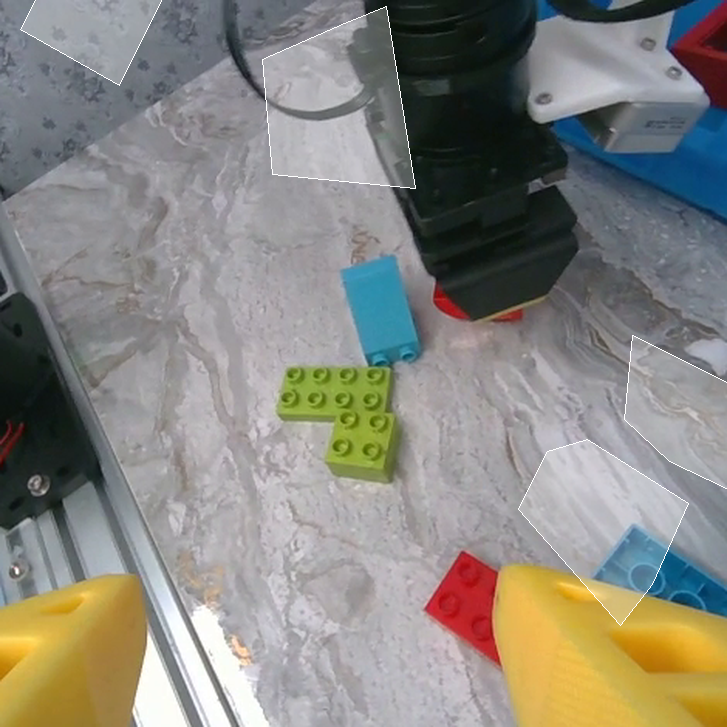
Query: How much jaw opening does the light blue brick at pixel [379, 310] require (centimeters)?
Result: Roughly 3.2 cm.
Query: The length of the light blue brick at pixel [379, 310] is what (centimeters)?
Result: That's around 5.9 cm.
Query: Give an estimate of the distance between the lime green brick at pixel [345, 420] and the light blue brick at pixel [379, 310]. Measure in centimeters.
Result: About 6.5 cm apart.
